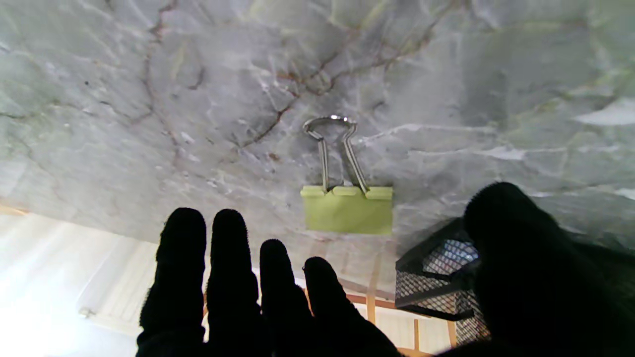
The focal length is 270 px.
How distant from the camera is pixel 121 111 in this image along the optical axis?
13.7 cm

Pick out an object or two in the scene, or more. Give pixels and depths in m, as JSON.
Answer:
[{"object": "light green binder clip", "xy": [347, 208], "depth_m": 0.152}]

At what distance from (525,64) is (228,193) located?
0.176 m

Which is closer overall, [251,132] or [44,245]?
[251,132]

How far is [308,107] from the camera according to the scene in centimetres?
10.9

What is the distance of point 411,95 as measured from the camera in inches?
3.68

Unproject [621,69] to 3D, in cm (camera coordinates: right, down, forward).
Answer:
(8.5, -3.0, 7.2)

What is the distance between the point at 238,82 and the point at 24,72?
11.1cm

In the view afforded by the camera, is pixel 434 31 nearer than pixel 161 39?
Yes

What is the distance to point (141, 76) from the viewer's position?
11.2 cm

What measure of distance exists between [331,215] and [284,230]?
0.099m

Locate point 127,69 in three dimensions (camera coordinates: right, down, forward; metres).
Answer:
(-0.075, -0.046, 0.111)

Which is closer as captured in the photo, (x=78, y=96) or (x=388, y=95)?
(x=388, y=95)

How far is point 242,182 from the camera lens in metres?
0.178

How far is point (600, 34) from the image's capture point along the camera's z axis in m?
0.066

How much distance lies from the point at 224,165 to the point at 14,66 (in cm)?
10.6

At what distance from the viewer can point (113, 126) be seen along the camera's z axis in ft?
0.496

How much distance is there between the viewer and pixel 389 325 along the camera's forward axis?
39.9 centimetres
